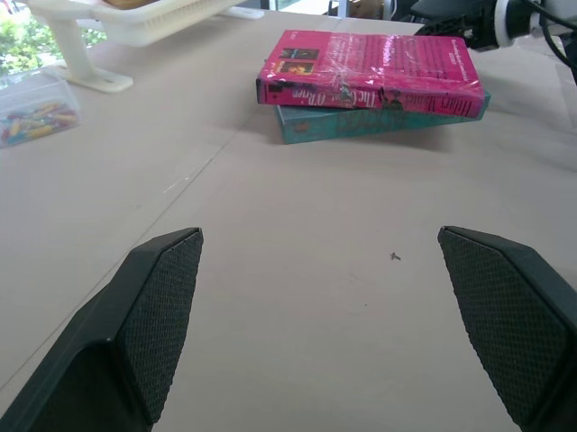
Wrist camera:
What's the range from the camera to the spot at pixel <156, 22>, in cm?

Around 45.2cm.

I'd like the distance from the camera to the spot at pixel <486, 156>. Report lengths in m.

Around 0.359m.

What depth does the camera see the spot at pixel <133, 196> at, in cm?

Around 32.2cm.

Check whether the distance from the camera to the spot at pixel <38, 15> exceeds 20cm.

Yes.

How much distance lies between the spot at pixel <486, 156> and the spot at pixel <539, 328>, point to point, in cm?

Around 34.5cm.

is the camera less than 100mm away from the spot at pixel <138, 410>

Yes.

